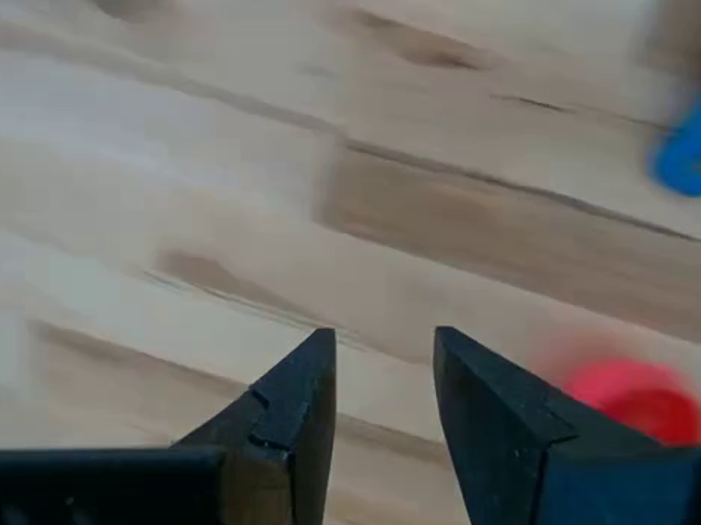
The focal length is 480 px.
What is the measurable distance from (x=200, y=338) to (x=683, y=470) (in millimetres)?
221

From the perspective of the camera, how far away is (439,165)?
0.203m

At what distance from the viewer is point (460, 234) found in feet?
0.690

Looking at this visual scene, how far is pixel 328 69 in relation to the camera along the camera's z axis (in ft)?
0.642

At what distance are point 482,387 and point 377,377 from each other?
160 mm

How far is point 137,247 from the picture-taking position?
0.735 feet

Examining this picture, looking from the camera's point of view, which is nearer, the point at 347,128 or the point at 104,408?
the point at 347,128

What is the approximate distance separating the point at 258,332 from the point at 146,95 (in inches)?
4.59

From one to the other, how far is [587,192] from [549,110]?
38 mm

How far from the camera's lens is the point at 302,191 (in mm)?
210

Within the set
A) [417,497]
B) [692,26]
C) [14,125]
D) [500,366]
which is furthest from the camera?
[417,497]

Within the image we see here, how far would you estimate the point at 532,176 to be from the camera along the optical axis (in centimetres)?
20.1

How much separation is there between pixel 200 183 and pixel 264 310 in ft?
0.213

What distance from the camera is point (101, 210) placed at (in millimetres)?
220

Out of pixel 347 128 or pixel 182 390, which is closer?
pixel 347 128

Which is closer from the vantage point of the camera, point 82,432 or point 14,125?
point 14,125

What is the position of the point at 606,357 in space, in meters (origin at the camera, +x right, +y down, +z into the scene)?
(0.117, 0.044, 0.221)

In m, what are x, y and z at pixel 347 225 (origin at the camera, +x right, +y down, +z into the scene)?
(-0.001, -0.016, 0.213)

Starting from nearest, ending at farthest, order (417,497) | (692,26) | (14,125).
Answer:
1. (692,26)
2. (14,125)
3. (417,497)

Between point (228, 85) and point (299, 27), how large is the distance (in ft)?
0.123

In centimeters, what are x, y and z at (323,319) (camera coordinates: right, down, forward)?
(-1.3, 2.7, 22.7)

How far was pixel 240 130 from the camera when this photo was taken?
0.205m

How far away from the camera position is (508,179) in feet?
0.663
